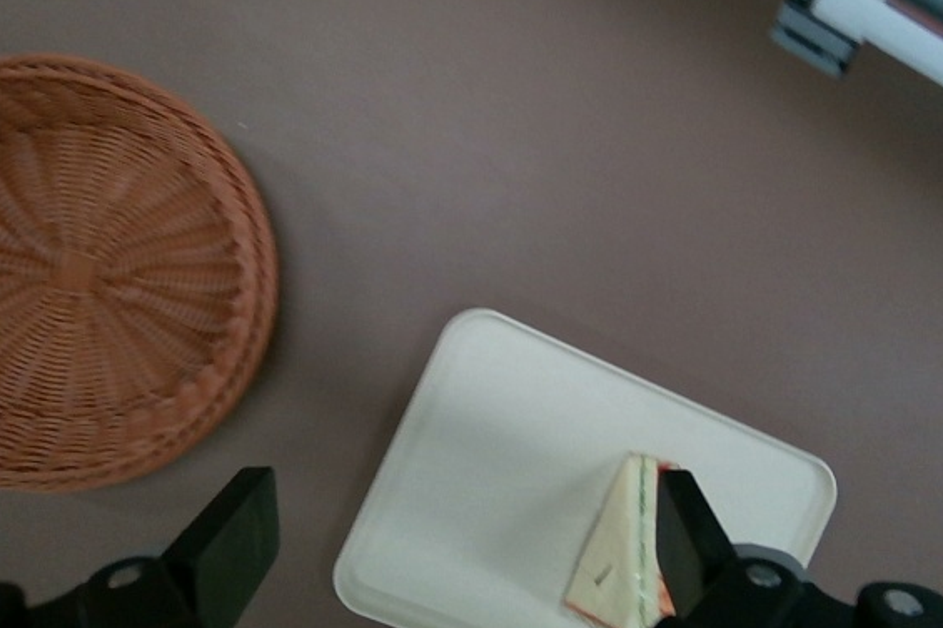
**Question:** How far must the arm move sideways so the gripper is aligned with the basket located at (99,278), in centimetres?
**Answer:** Left 29.5 cm.

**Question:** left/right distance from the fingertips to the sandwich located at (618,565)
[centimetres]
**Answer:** Right 9.0 cm.

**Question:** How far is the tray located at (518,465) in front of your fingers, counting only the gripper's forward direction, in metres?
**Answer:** 0.345 m.

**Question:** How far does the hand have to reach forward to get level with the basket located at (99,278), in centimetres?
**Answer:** 31.4 cm.

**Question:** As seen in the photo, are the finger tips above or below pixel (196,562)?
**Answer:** Above.

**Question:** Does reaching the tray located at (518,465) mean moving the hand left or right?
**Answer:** Right.

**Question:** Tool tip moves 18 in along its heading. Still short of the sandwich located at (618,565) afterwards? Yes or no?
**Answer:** No.

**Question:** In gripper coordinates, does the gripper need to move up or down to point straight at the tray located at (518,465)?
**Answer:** Down.

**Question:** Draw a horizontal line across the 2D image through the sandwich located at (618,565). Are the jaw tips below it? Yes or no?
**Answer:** No.

